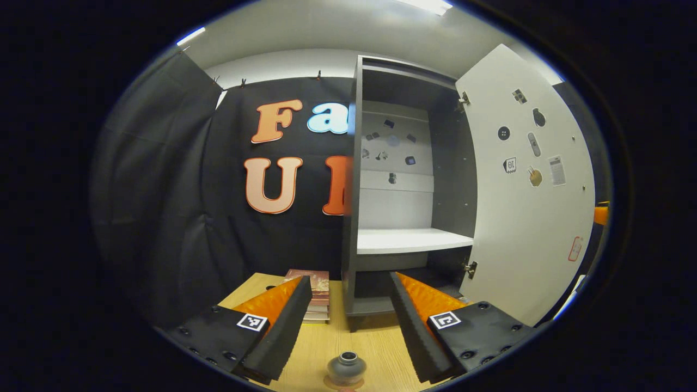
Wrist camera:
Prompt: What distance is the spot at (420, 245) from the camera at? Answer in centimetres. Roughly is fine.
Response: 36

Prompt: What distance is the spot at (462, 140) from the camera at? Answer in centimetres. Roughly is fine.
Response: 46

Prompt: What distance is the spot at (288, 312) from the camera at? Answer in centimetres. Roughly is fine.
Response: 8

